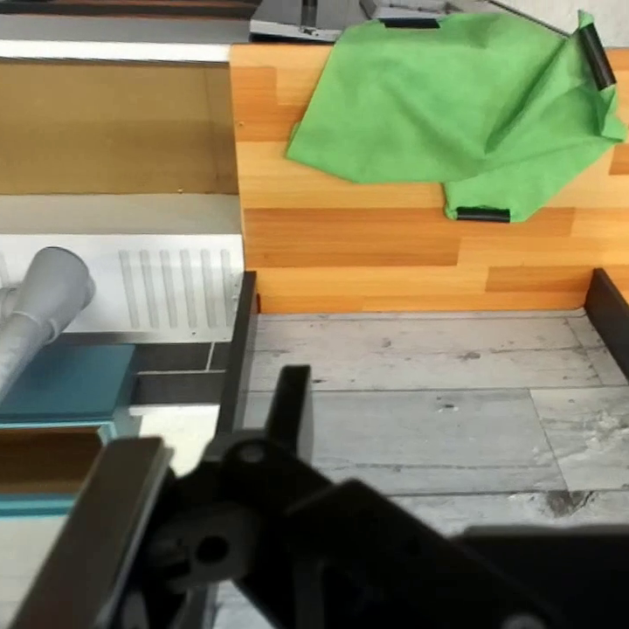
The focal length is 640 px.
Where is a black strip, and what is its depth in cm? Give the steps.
Pixel: (490, 215)
Endpoints: (456, 212), (509, 215)
Apparent size = sqrt((509 - 456)^2 + (215 - 212)^2) = 53 px
Actual size ≈ 5.0 cm
Distance from the camera = focal length * actual size / apparent size = 640 * 5.0 / 53 = 60.4 cm
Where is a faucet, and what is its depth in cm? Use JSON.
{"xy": [32, 308], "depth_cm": 52.6}
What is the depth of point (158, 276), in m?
0.600
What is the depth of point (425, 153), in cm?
55.5
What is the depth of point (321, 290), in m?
0.621
